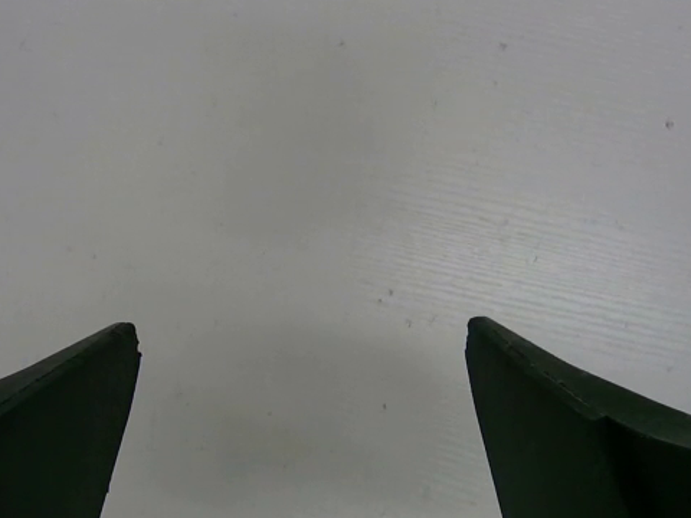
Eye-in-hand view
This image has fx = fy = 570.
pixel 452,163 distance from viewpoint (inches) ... 12
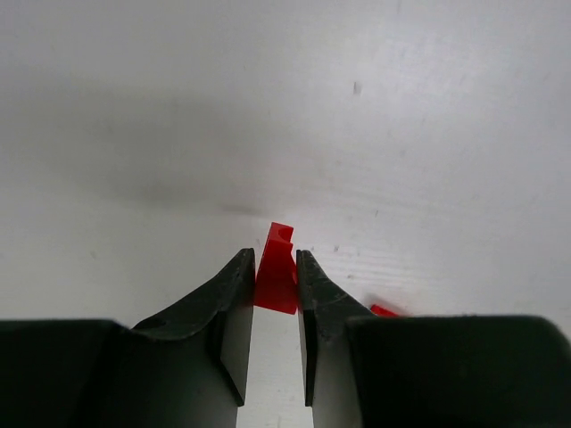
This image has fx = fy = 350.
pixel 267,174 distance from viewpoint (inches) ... 7
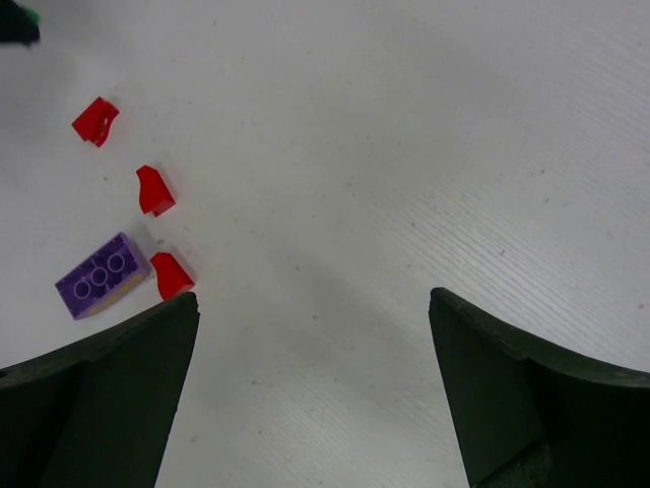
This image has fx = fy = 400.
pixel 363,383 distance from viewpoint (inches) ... 10
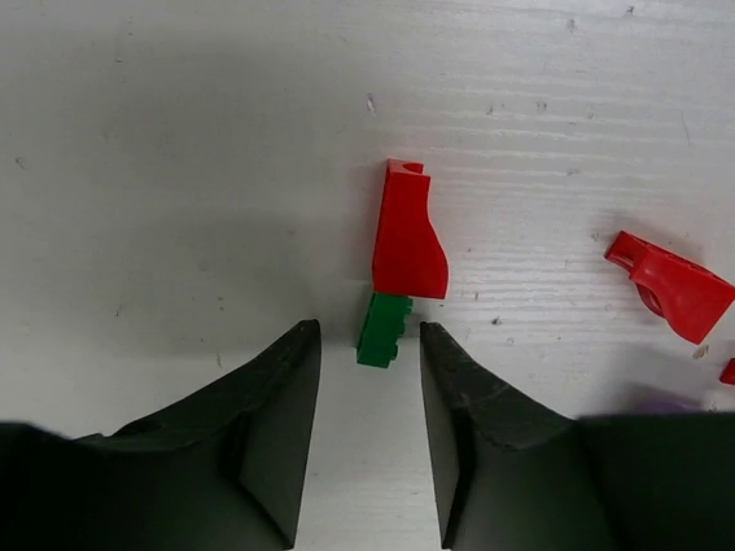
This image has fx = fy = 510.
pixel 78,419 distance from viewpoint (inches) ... 6
